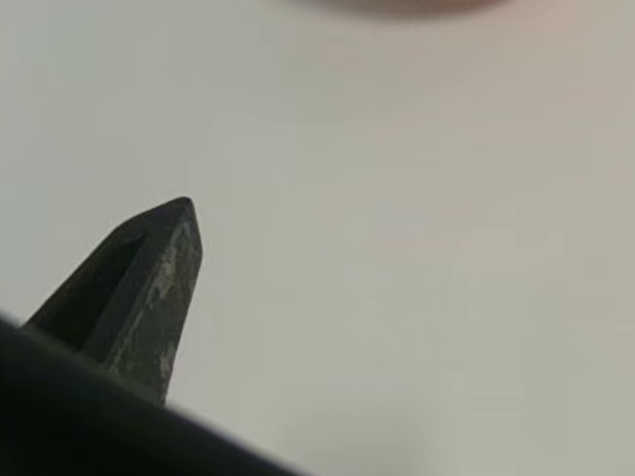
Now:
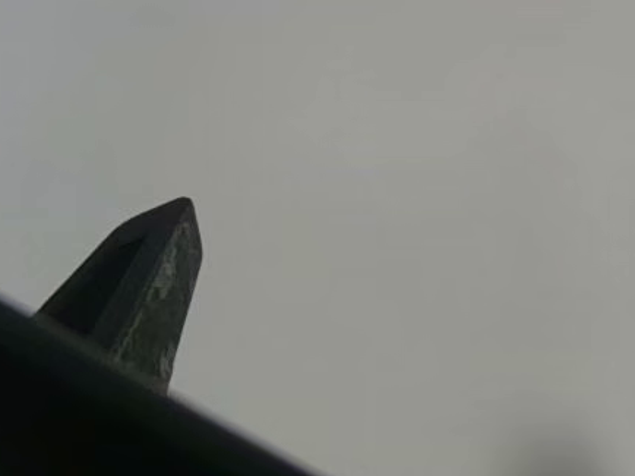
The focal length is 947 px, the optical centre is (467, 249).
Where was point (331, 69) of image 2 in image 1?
[370, 335]
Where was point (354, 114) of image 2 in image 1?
[393, 399]
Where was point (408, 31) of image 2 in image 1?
[440, 285]
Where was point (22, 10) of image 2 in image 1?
[77, 237]
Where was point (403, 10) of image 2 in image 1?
[434, 255]
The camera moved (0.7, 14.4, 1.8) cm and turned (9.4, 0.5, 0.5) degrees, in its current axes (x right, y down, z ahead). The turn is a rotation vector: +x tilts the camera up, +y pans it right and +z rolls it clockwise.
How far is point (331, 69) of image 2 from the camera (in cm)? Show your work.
Same point in image 1: (370, 335)
Lens distortion: small
Without the rotation = (370, 335) rotated by (-9.4, -0.5, -0.5) degrees = (360, 497)
Shift in y = 497 - 69 = 428 px
Pixels from centre = 497 - 249 = 248 px
Depth = (focal length * move down - pixels from centre * move ahead) / shift = (947 * 14.4 - 248 * 1.8) / 428 = (13636.8 - 446.4) / 428 = 13190.4 / 428 = 30.8 cm
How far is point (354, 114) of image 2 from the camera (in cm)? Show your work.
Same point in image 1: (393, 399)
Lens distortion: small
Without the rotation = (393, 399) rotated by (-9.4, -0.5, -0.5) degrees = (384, 565)
Shift in y = 565 - 114 = 451 px
Pixels from centre = 565 - 249 = 316 px
Depth = (focal length * move down - pixels from centre * move ahead) / shift = (947 * 14.4 - 316 * 1.8) / 451 = (13636.8 - 568.8) / 451 = 13068 / 451 = 29.0 cm
